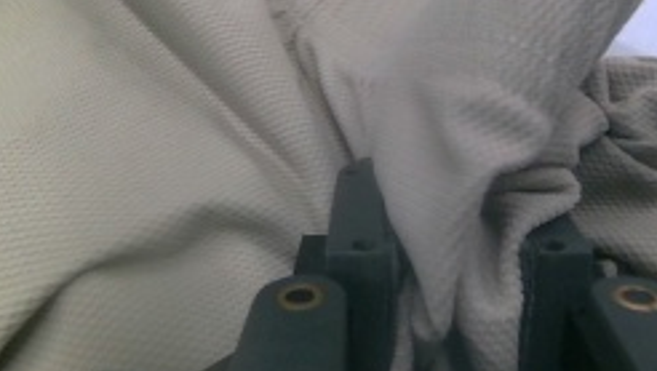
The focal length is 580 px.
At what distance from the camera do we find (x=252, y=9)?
0.155m

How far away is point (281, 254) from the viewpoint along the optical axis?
108 mm

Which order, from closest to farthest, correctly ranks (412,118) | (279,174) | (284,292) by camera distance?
(284,292), (412,118), (279,174)

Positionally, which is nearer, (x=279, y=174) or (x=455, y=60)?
(x=455, y=60)

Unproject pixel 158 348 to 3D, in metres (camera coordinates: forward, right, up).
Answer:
(0.093, -0.026, -0.025)

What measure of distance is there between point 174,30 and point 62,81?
0.031 m

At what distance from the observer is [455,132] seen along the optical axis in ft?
0.269

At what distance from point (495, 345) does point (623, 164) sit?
0.125 ft

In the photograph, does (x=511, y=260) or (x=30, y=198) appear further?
(x=30, y=198)

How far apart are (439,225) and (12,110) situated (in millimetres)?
93

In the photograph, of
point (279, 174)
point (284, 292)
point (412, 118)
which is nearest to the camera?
point (284, 292)

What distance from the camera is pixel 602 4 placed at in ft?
0.253

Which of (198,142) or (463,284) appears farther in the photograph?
(198,142)

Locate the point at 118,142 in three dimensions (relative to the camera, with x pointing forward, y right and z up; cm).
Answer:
(12.0, -4.1, 0.9)

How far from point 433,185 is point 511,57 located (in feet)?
0.070

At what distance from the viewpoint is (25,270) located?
97 millimetres

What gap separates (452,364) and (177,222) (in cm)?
5.3

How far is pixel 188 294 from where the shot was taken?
0.324ft

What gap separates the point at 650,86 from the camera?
0.326ft

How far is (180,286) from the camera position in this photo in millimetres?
99

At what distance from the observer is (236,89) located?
13.6 centimetres

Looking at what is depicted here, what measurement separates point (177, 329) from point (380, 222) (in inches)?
1.47

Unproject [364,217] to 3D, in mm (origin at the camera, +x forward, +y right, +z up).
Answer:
(86, 6, -5)
